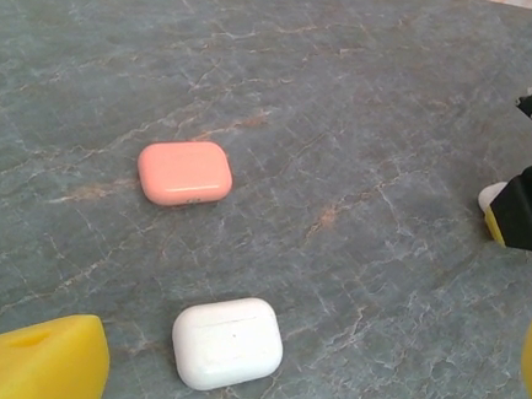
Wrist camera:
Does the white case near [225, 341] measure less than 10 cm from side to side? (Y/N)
Y
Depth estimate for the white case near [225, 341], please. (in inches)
10.2 in
